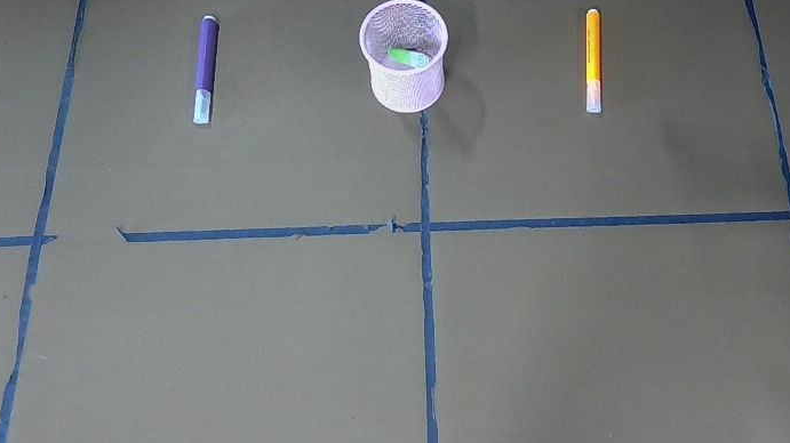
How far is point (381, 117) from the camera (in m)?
0.884
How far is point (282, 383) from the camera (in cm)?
76.3
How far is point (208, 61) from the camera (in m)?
0.892
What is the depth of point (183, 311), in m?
0.786
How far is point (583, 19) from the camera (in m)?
0.946
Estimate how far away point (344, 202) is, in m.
0.839
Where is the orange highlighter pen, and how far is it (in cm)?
(593, 18), 94.1 cm
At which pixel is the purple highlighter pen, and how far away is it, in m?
(207, 62), 0.892 m
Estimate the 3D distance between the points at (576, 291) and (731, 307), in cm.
15.9
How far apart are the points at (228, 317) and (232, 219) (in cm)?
10.2
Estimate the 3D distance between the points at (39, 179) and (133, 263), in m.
0.144
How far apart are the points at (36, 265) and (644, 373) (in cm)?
62.3
